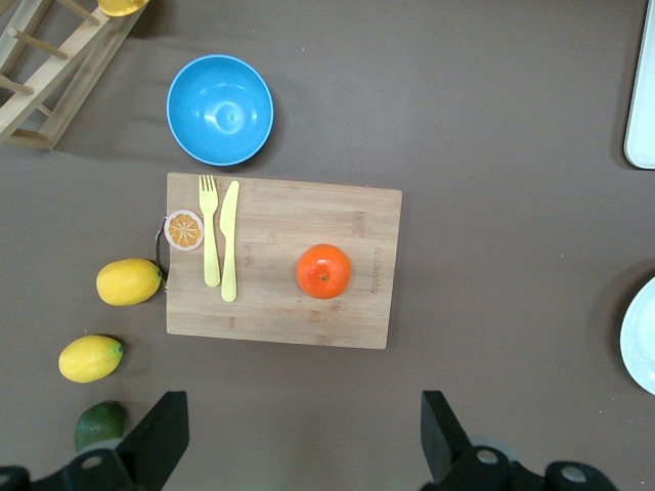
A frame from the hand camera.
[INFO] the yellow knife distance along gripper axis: 40.3 cm
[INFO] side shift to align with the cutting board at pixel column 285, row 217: left by 5.5 cm
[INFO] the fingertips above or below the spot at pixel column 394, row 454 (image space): above
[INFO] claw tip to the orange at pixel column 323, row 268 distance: 36.0 cm
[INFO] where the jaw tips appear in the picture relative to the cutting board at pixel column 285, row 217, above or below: below
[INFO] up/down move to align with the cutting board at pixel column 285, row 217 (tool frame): up by 7.3 cm
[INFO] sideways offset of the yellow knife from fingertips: left by 13.4 cm
